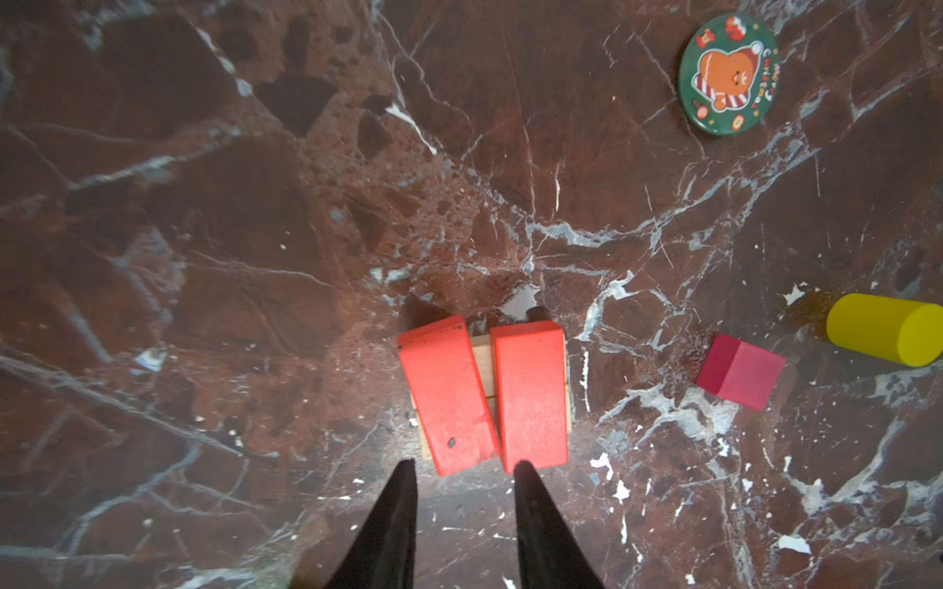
Which way should the camera pan to push the magenta cube @ (741, 369) further from the centre of the view, left or right?
Answer: Left
If the gripper pushed the green round badge sideways away from itself, which way would the green round badge slide, right or left, from the camera's view?
Answer: Right
Someone sharing the camera's viewpoint is told to glance toward the green round badge. With 12 o'clock straight ahead, should they glance nearer 3 o'clock or 9 o'clock?
Answer: 3 o'clock
If this photo were flipped top-to-bottom, on which side would the yellow cylinder @ (856, 328) appear, right or left?
Answer: Right
If this photo were flipped top-to-bottom, on which side of centre would the yellow cylinder @ (856, 328) be: right or left?
Answer: Right
